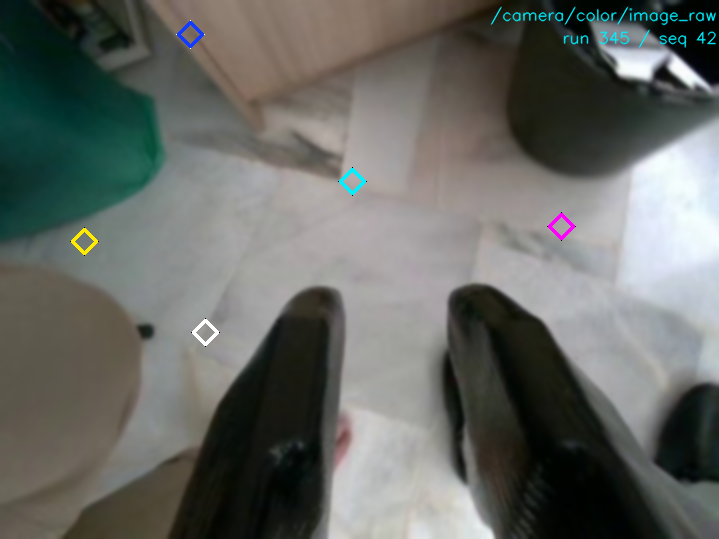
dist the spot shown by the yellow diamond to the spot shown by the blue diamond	20.0 inches
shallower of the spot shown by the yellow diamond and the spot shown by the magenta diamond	The spot shown by the magenta diamond
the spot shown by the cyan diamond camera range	28.8 inches
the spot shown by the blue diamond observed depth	19.8 inches
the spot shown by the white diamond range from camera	28.7 inches
